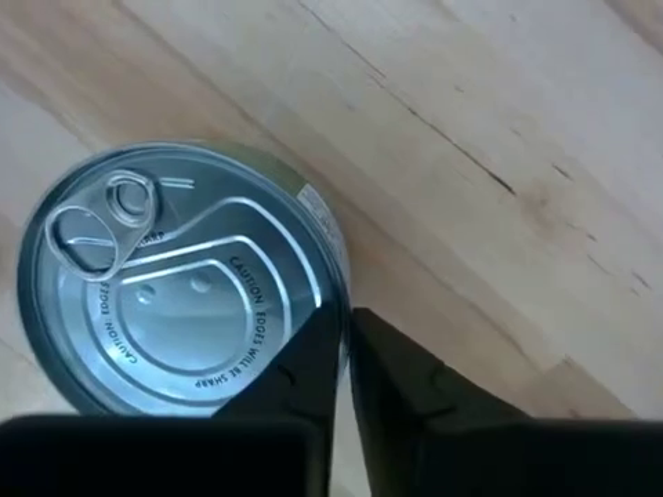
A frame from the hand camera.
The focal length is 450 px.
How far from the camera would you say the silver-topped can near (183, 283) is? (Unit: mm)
103 millimetres
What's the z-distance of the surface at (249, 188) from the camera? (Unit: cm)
9.9 centimetres
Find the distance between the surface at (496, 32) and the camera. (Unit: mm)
107 millimetres
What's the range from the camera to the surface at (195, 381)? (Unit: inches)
4.3 inches
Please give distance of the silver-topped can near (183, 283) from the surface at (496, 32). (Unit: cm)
9.4 centimetres
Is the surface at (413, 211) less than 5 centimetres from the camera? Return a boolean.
false
